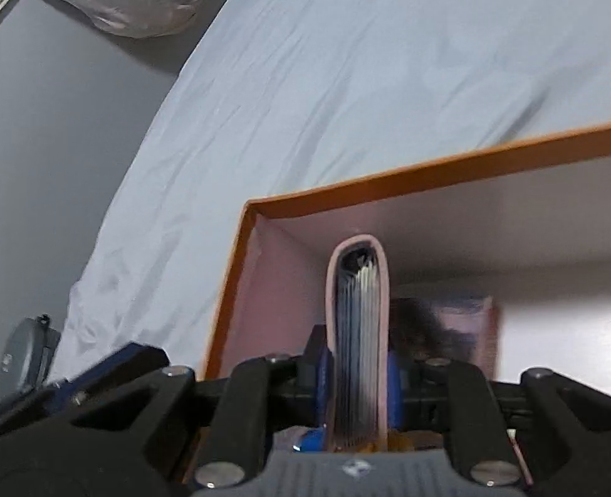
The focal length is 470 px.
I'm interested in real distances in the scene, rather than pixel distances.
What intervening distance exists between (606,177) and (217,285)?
308 millimetres

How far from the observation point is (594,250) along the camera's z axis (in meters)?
0.19

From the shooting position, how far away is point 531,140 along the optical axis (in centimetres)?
13.3

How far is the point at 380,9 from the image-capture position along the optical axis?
0.43 metres

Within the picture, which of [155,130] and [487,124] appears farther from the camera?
[155,130]

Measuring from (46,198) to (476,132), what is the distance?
1.24 metres

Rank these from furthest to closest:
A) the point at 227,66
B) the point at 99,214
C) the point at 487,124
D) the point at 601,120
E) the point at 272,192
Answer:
the point at 99,214, the point at 227,66, the point at 272,192, the point at 487,124, the point at 601,120

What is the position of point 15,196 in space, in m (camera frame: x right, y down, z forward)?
(-0.811, -0.134, 1.116)

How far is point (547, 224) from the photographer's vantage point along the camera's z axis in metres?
0.17

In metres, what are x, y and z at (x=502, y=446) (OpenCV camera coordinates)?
(0.029, 0.030, 0.062)

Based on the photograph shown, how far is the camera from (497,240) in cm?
19.7

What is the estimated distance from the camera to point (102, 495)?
5.1cm

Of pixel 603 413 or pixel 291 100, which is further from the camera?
pixel 291 100

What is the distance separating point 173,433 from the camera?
0.07 metres

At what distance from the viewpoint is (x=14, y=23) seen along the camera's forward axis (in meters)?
1.05

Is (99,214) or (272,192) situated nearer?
(272,192)

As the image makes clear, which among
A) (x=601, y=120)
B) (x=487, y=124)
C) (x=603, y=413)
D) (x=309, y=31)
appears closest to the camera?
(x=603, y=413)

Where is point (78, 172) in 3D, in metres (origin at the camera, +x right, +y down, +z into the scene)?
(-0.676, -0.213, 1.253)

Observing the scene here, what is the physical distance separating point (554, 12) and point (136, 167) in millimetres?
560

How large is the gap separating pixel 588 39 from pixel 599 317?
0.20 m

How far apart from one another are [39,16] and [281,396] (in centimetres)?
146.7

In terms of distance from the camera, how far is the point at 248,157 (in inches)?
17.49

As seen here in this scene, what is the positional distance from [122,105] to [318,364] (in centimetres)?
144.0
